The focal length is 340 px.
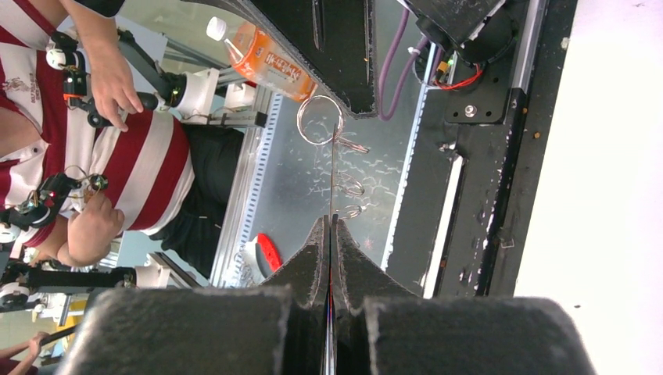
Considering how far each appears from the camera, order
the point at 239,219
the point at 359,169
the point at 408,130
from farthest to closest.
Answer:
the point at 239,219 → the point at 359,169 → the point at 408,130

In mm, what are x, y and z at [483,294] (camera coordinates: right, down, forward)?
(163, 117, 366)

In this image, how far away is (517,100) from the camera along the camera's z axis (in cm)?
36.9

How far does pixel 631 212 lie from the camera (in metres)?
0.29

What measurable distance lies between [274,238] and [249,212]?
0.11 m

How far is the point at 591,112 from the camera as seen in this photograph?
0.32 metres

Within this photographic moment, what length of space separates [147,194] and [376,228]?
69.1 cm

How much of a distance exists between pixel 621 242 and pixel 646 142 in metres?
0.09

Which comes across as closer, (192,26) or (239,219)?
(239,219)

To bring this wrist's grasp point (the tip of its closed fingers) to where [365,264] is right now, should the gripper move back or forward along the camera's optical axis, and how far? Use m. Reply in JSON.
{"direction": "back", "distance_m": 0.056}

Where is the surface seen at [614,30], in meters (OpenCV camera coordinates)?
(0.269, -0.151, 0.320)

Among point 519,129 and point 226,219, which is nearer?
point 519,129

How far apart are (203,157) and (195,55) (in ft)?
4.16

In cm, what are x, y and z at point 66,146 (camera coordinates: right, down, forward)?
(-63.8, -9.8, 79.5)

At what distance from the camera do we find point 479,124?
39.4cm

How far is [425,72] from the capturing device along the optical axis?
461 millimetres

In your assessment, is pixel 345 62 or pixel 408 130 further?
pixel 408 130

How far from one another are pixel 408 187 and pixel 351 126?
6.01 inches

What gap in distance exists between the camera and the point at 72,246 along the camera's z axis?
0.82 m

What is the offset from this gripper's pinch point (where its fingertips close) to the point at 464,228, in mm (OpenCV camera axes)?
(151, 30, 235)

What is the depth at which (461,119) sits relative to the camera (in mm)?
404

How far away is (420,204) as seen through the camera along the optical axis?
42.8cm

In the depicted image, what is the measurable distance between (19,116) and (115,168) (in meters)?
0.21

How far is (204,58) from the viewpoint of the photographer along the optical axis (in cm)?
191.8

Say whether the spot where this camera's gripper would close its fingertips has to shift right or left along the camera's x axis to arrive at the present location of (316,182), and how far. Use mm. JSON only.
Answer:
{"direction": "left", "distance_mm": 29}

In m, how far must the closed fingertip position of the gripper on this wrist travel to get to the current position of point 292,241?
0.46

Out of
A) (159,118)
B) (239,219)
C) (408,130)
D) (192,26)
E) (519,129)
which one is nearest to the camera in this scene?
(519,129)
